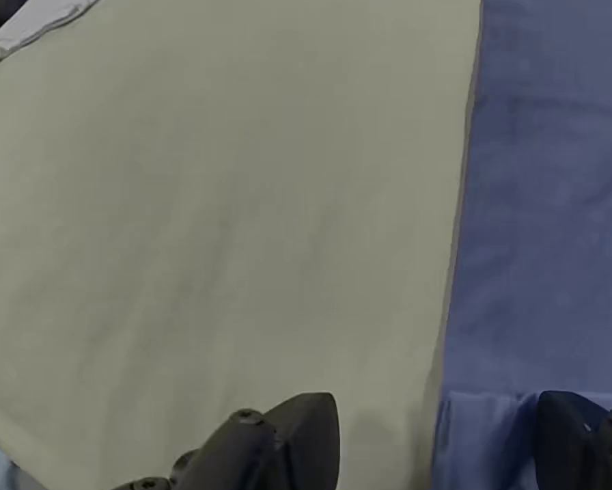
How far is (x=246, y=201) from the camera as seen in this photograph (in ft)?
0.581

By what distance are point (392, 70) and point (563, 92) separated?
0.296 feet

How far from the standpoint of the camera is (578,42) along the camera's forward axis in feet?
0.530

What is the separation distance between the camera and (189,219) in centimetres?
18.3

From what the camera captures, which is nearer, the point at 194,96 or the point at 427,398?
the point at 427,398

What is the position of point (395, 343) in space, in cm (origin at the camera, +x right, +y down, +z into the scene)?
(3.1, 3.6, 13.6)

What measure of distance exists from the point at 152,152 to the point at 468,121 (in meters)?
0.171

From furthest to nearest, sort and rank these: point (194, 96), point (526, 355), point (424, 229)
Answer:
point (194, 96) > point (424, 229) > point (526, 355)

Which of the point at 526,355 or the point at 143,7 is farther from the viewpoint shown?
the point at 143,7

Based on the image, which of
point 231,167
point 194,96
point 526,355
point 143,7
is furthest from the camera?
point 143,7

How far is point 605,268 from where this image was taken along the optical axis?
11.8 cm

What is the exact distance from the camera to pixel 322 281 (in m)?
0.152

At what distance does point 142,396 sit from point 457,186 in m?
0.167

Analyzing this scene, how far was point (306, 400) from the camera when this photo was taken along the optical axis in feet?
0.348

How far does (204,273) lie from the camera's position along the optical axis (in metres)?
0.170

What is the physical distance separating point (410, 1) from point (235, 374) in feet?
0.761

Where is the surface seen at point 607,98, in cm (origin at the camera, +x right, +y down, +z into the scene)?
(14.6, -7.6, 14.2)

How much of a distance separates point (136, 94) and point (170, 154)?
77 millimetres

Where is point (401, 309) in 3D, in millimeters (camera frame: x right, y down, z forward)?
(34, 24, 139)

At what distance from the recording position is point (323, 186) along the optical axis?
168mm

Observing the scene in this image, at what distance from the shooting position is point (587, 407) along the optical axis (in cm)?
7.7

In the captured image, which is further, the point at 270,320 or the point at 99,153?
the point at 99,153

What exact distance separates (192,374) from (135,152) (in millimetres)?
132
